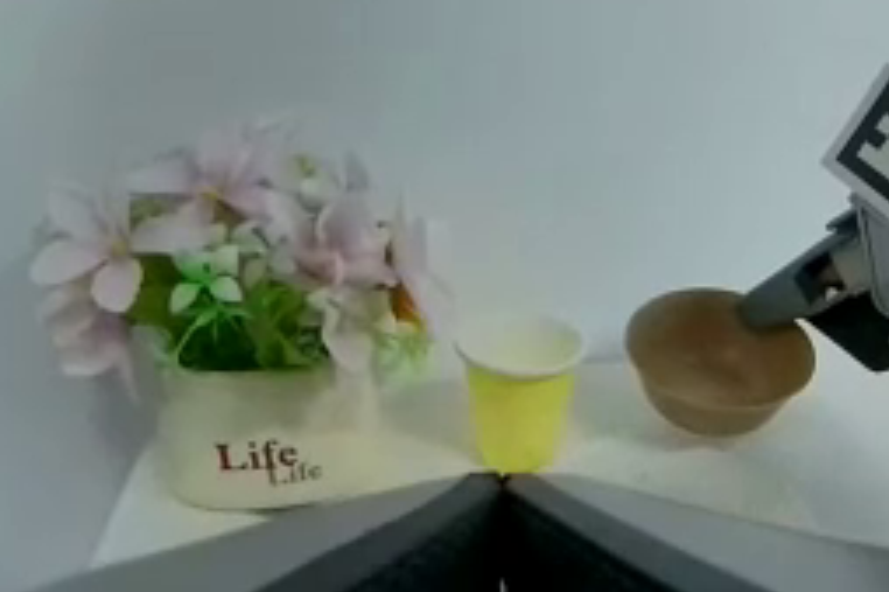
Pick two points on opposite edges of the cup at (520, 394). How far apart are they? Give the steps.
Actual size ≈ 5.5 cm
Edge pixels: (470, 394), (572, 394)
Size in the image = 572 - 470 = 102 px
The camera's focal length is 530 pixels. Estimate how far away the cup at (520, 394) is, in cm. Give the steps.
Distance = focal length · actual size / size in the image = 530 · 5.5 / 102 = 28.6 cm
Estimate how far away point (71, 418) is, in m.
0.307
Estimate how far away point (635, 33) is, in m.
0.373
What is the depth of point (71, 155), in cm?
28.1
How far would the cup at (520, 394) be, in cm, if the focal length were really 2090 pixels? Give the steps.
Distance = focal length · actual size / size in the image = 2090 · 5.5 / 102 = 112.7 cm
